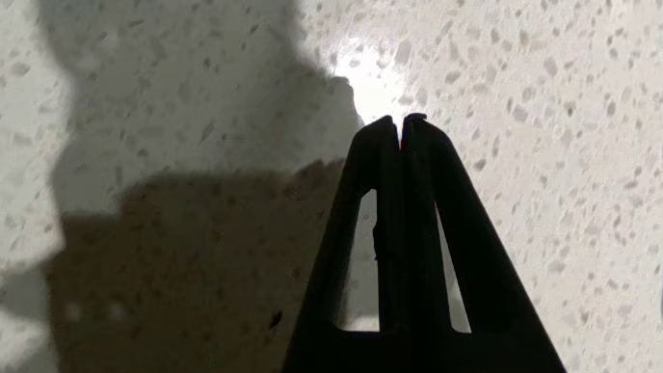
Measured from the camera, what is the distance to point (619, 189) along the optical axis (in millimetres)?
200

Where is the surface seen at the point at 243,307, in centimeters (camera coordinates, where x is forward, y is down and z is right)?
(19.5, 3.7, -2.7)

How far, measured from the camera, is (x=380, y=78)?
18.7 cm

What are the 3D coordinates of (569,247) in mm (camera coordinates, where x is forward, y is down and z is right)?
(202, 20, 77)

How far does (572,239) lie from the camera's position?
202mm

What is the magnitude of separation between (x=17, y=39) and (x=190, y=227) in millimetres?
71

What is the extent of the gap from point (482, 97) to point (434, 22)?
0.027 meters

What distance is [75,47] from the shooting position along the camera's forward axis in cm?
17.7

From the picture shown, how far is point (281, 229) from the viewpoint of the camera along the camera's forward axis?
0.192 m

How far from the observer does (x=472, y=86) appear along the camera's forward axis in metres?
0.190

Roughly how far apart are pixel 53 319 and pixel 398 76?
126mm

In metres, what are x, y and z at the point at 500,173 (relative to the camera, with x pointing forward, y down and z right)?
(0.195, -0.004, 0.053)

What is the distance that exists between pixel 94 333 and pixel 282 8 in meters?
0.113

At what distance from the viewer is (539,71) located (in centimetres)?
19.1

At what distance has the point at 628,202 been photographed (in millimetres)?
201

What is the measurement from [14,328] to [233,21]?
0.112m

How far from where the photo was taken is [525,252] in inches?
7.90
